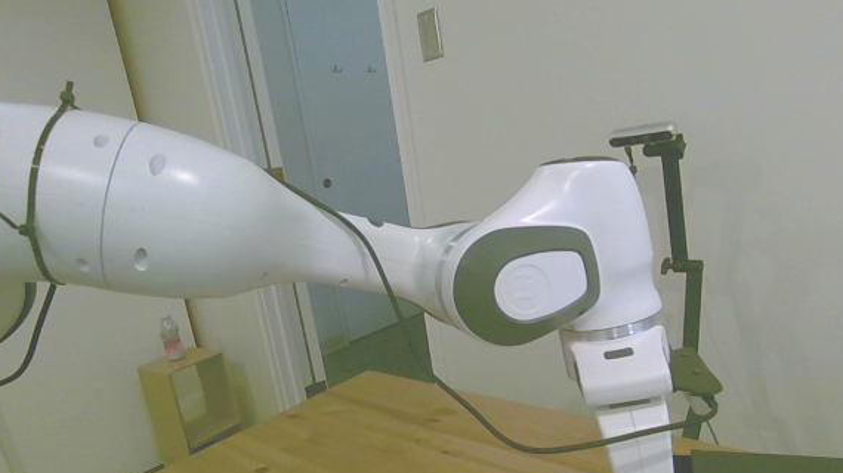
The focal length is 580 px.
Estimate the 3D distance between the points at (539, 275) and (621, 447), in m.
0.134
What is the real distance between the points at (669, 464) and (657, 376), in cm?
6.2
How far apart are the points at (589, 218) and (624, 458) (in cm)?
17.4
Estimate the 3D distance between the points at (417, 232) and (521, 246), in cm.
14.2
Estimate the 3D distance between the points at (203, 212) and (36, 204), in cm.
8.4
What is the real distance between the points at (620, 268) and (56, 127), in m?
0.370
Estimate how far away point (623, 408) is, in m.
0.417
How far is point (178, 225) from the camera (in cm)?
33.8
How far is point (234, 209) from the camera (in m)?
0.357
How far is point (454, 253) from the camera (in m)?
0.424
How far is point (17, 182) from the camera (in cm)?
31.5
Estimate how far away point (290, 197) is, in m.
0.430
